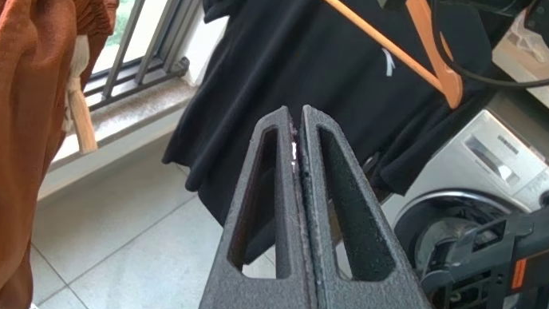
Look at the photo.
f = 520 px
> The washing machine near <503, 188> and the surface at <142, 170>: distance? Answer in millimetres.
It comes to 1118 millimetres.
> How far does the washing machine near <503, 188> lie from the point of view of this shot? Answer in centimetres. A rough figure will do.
It's 122 centimetres away.
